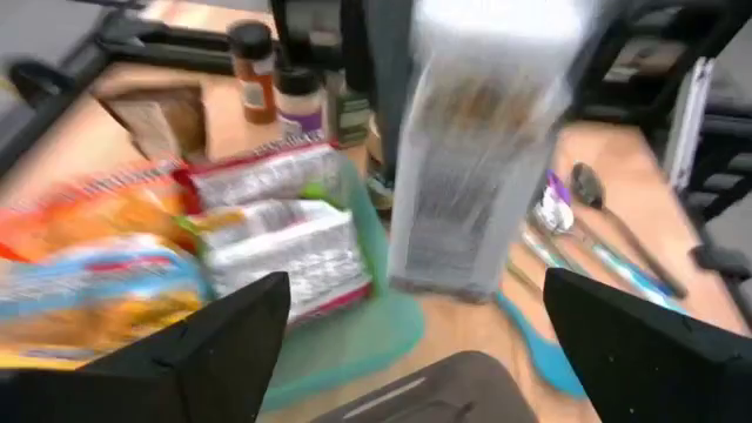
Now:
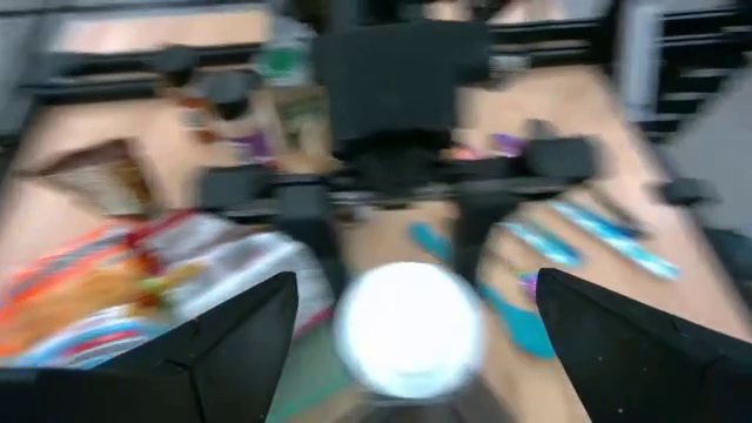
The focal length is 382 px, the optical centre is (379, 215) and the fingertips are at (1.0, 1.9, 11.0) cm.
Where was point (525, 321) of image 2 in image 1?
[552, 355]
